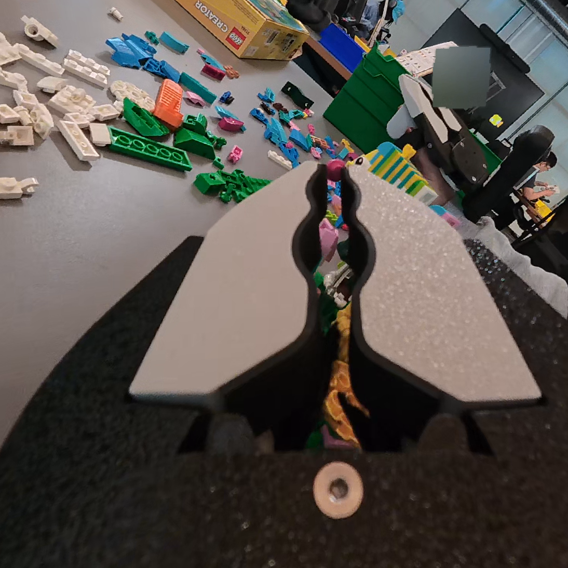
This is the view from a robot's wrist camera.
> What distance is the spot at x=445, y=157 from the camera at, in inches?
16.3 in.
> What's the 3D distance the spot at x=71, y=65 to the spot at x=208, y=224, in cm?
12.4 cm.
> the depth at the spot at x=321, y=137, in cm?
50.1 cm.
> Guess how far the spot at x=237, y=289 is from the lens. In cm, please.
8.5 cm.
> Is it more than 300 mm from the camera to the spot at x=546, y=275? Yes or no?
Yes.
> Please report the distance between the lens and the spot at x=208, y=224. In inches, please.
9.2 in.
